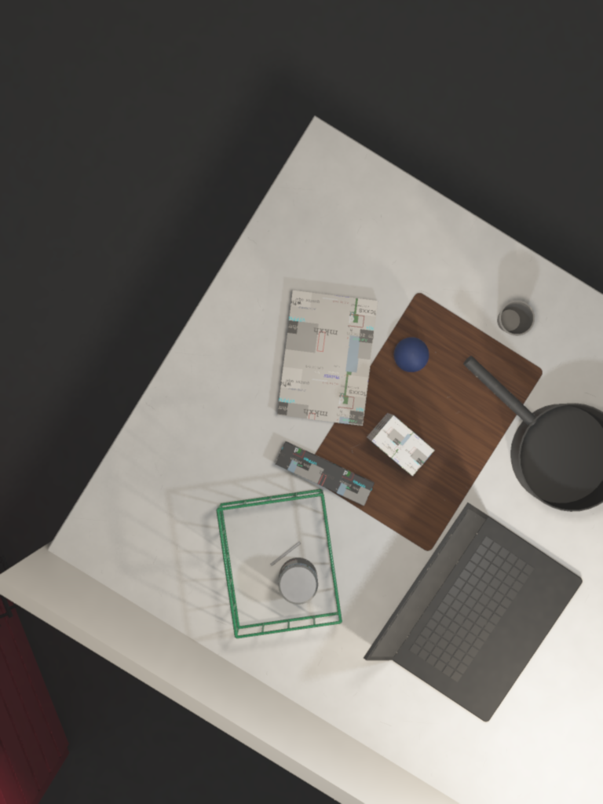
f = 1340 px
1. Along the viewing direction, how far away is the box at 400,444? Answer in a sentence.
The distance from the camera to the box at 400,444 is 2.41 metres.
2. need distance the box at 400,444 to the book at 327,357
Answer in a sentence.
Going straight from the box at 400,444 to the book at 327,357 covers 0.24 metres.
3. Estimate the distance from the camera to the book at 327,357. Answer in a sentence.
The z-distance from the camera to the book at 327,357 is 2.55 metres.
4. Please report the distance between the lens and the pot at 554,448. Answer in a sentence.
The pot at 554,448 lies at roughly 2.57 metres from the camera.
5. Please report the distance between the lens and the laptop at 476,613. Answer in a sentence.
The camera's distance to the laptop at 476,613 comes out to 2.57 metres.
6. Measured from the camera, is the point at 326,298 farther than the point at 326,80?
no
